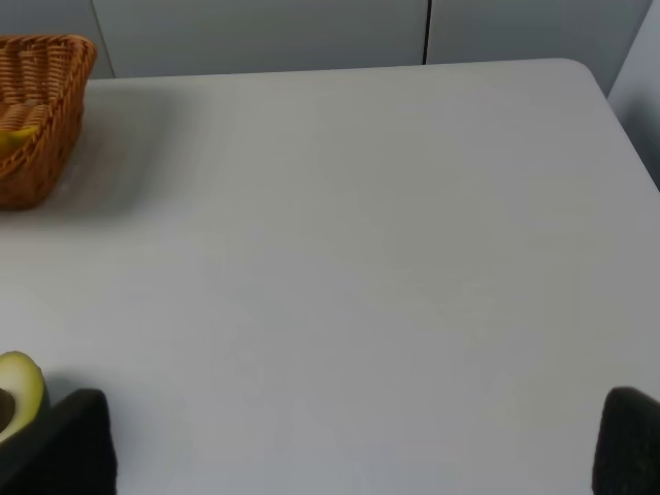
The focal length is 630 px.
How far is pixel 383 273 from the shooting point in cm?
48.1

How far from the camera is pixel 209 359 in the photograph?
1.411 feet

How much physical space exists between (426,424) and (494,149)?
11.42 inches

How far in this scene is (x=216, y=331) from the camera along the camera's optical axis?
1.461 feet

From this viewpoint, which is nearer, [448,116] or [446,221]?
[446,221]

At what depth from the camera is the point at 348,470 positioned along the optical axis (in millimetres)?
376

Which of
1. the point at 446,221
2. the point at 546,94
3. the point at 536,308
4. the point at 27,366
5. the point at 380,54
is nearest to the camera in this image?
the point at 27,366

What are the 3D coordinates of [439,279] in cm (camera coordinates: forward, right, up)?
(47.5, 8.1, -2.3)

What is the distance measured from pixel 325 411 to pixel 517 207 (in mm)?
247

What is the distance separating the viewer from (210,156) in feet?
1.900

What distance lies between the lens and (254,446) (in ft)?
1.271

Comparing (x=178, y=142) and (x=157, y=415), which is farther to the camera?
(x=178, y=142)

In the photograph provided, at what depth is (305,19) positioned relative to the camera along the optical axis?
0.831 meters

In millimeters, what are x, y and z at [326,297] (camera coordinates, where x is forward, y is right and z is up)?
(465, -4, -36)

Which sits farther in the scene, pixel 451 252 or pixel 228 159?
pixel 228 159

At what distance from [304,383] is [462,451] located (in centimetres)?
10.8

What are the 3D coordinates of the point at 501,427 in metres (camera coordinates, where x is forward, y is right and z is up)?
(0.394, 0.105, -0.111)

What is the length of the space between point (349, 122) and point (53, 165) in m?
0.269

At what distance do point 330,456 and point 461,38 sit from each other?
651mm

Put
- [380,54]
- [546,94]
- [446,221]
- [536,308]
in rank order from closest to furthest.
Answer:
1. [536,308]
2. [446,221]
3. [546,94]
4. [380,54]

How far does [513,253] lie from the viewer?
494mm

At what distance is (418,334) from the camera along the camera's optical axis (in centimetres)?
44.2

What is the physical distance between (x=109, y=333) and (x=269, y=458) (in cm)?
15.0
